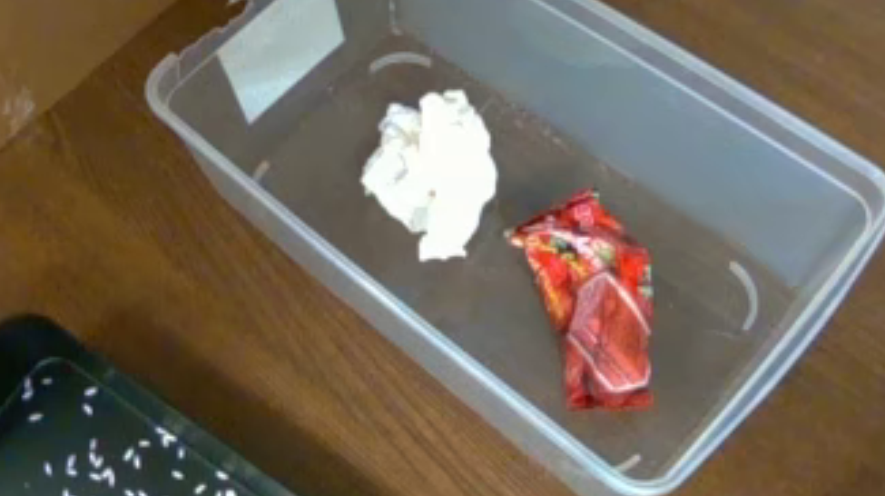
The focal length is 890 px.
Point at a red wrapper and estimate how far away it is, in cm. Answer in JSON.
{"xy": [589, 265], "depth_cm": 44.9}
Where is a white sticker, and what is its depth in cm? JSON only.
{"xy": [295, 34], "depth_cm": 50.1}
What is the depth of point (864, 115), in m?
0.515
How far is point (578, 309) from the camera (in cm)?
44.2
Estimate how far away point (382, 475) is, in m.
0.446
